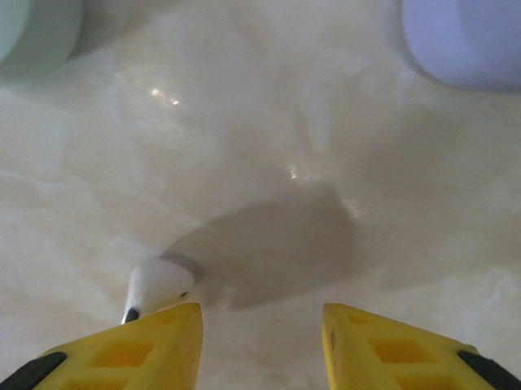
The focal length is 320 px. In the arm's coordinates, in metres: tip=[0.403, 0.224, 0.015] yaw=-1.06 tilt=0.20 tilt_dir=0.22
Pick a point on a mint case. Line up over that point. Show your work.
Mint case: at (37, 32)
Spot straight below the gripper: (261, 309)
Offset right in the picture ≈ -0.041 m
Offset up in the picture ≈ 0.072 m
Picture right, in the arm's axes = (cos(yaw), sin(yaw)) = (cos(-1.06), sin(-1.06)) = (0.489, -0.872)
Picture up, in the arm's axes = (-sin(yaw), cos(yaw)) = (0.872, 0.489)
Move = offset right × picture right + offset up × picture up = -0.041 × (0.489, -0.872) + 0.072 × (0.872, 0.489) = (0.043, 0.071) m
New position = tip + move = (0.403, 0.224) + (0.043, 0.071) = (0.446, 0.295) m
Length of the move = √(0.043² + 0.071²) = 0.083 m
Lined up before the move (within 0.02 m)? 0.083 ≥ 0.02, so no
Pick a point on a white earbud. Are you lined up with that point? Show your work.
White earbud: at (155, 288)
Spot straight below the gripper: (261, 309)
Offset right in the picture ≈ -0.030 m
Offset up in the picture ≈ 0.011 m
Picture right, in the arm's axes = (cos(yaw), sin(yaw)) = (cos(-1.06), sin(-1.06)) = (0.489, -0.872)
Picture up, in the arm's axes = (-sin(yaw), cos(yaw)) = (0.872, 0.489)
Move = offset right × picture right + offset up × picture up = -0.030 × (0.489, -0.872) + 0.011 × (0.872, 0.489) = (-0.005, 0.032) m
New position = tip + move = (0.403, 0.224) + (-0.005, 0.032) = (0.398, 0.256) m
Length of the move = √((-0.005)² + 0.032²) = 0.032 m
Lined up (within 0.02 m)? 0.032 ≥ 0.02, so no
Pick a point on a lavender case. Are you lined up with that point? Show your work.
Lavender case: at (468, 41)
Spot straight below the gripper: (261, 309)
Offset right in the picture ≈ 0.037 m
Offset up in the picture ≈ 0.072 m
Picture right, in the arm's axes = (cos(yaw), sin(yaw)) = (cos(-1.06), sin(-1.06)) = (0.489, -0.872)
Picture up, in the arm's axes = (-sin(yaw), cos(yaw)) = (0.872, 0.489)
Move = offset right × picture right + offset up × picture up = 0.037 × (0.489, -0.872) + 0.072 × (0.872, 0.489) = (0.081, 0.003) m
New position = tip + move = (0.403, 0.224) + (0.081, 0.003) = (0.484, 0.227) m
Length of the move = √(0.081² + 0.003²) = 0.081 m
Lined up (within 0.02 m)? 0.081 ≥ 0.02, so no
